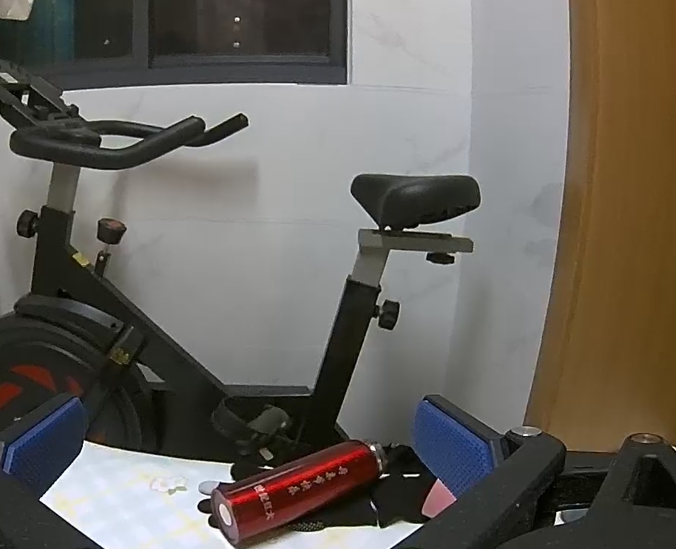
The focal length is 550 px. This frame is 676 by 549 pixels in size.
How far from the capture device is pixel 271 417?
2.873 feet

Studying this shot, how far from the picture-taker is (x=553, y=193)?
72.6cm

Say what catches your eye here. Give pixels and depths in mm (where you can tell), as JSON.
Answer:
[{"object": "exercise bike", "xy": [161, 346], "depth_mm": 1000}, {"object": "cup", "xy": [441, 499]}]

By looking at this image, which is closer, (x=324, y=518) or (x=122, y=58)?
(x=324, y=518)

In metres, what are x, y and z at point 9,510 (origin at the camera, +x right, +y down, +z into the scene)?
(-0.046, 0.035, 0.063)

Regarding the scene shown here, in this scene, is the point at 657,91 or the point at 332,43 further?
the point at 332,43

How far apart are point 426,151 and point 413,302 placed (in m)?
0.346

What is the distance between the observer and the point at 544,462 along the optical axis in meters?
0.089

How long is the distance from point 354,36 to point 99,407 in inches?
36.77

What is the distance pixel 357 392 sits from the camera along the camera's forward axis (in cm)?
133.7

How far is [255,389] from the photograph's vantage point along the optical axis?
1.045 m

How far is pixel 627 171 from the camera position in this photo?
1.934 feet

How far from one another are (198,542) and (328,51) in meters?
1.049

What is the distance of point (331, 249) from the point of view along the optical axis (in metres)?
1.230

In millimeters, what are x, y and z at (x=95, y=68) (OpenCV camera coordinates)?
(-585, -517, 1204)

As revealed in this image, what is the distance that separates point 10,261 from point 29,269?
2.30 inches

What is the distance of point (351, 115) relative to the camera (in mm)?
1155

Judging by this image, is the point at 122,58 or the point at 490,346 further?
the point at 122,58
